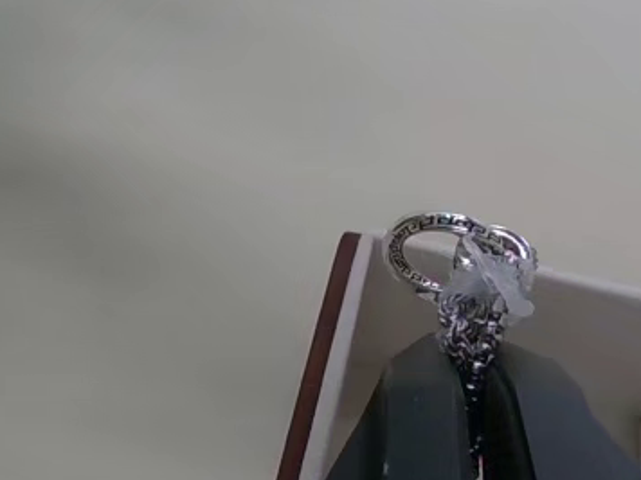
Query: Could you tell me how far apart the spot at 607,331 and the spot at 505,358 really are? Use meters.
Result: Approx. 0.062 m
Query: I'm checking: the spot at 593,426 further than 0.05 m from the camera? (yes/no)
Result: Yes
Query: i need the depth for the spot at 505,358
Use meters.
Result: Approx. 0.086 m
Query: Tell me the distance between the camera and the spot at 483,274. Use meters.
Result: Approx. 0.089 m
